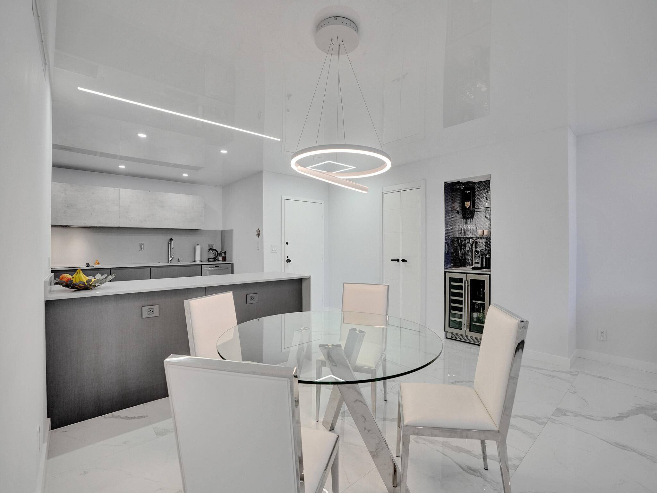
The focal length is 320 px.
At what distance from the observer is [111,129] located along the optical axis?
342cm

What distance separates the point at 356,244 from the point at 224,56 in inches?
150

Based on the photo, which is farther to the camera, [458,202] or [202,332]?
[458,202]

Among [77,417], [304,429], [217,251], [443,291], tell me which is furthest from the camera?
[217,251]

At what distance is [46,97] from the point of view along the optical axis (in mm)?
2086

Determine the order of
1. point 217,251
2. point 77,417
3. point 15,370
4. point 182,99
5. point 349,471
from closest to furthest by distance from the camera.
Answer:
point 15,370
point 349,471
point 77,417
point 182,99
point 217,251

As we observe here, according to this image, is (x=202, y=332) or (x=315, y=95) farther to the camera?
(x=315, y=95)

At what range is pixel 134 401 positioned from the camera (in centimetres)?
248

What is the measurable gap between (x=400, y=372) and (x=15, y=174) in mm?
1580

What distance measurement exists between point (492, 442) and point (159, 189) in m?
6.05

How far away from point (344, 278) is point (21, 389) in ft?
16.0

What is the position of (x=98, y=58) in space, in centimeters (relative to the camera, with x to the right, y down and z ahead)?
(-152, -124, 214)

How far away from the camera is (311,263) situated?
5828 millimetres

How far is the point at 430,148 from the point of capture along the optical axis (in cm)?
403

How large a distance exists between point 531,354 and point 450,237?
1.65m

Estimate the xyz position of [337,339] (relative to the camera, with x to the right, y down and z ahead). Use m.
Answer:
(0.05, 0.55, 1.93)

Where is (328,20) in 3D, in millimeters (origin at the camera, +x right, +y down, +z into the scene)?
(-1, -1263, 1807)

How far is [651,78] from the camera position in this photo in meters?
2.45

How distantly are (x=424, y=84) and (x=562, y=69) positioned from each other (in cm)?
95

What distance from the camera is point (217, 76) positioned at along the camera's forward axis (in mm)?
2418

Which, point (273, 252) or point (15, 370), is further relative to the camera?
point (273, 252)

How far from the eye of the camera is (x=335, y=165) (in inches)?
193

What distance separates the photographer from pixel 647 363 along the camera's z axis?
3205 mm
